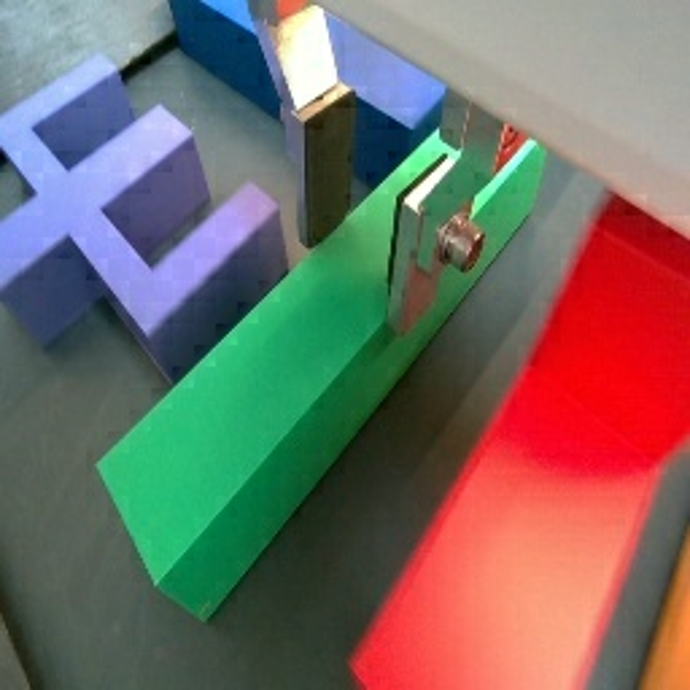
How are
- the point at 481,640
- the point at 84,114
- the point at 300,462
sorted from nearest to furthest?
the point at 481,640
the point at 300,462
the point at 84,114

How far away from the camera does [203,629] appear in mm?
138

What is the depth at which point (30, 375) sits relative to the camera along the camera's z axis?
0.185 m

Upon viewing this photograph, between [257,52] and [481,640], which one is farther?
[257,52]

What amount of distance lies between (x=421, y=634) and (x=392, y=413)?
0.096 meters

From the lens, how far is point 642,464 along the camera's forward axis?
8.6 cm

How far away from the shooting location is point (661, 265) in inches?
2.65

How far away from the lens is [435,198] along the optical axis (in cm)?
10.5

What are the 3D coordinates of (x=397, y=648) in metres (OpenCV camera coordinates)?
(0.011, 0.040, 0.075)

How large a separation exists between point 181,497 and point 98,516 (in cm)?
6.5

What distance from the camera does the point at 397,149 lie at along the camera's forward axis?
19.9 centimetres

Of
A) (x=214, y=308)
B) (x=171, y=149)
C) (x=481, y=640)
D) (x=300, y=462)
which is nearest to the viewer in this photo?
(x=481, y=640)

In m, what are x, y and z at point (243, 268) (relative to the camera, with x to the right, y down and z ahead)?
(-0.039, -0.025, 0.178)

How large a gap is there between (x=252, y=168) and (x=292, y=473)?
0.497 ft

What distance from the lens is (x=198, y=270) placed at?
0.544 ft

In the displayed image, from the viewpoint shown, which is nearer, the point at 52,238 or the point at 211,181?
the point at 52,238

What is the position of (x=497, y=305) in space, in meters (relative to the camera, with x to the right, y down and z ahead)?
(0.072, -0.014, 0.188)

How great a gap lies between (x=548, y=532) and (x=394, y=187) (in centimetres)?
11.0

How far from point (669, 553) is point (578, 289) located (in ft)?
0.355

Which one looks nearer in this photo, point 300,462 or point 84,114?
point 300,462

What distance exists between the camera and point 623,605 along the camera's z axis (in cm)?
13.5

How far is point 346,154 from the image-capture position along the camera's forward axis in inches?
5.61

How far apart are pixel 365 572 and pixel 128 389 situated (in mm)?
114
